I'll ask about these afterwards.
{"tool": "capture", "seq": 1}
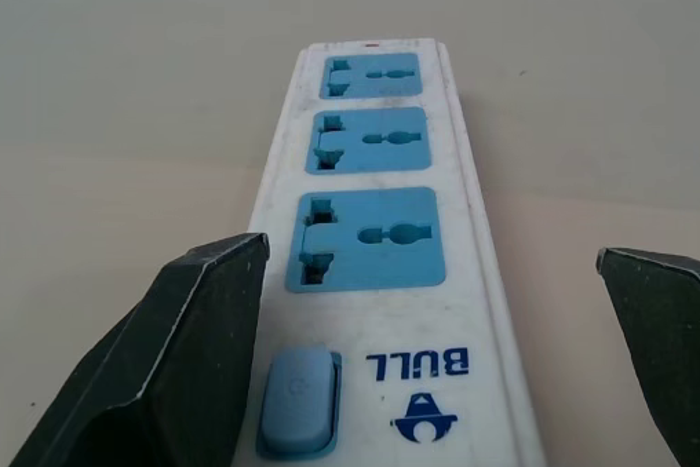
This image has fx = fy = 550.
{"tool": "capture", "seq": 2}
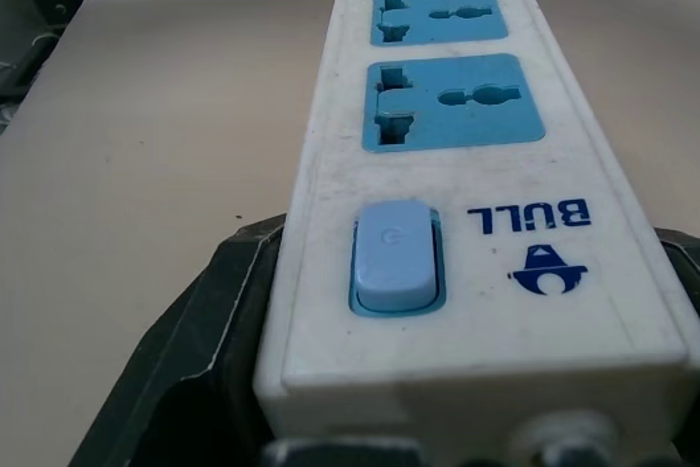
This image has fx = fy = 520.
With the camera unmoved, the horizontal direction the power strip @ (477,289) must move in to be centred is left.
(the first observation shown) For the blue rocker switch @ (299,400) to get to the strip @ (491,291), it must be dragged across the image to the right.
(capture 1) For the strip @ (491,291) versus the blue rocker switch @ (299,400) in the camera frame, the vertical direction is up.
